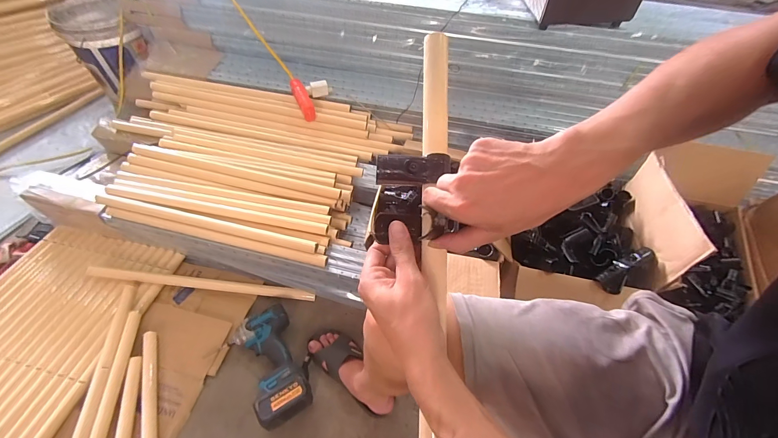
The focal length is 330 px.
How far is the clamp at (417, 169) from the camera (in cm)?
35.6
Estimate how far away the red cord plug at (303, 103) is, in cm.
110.4
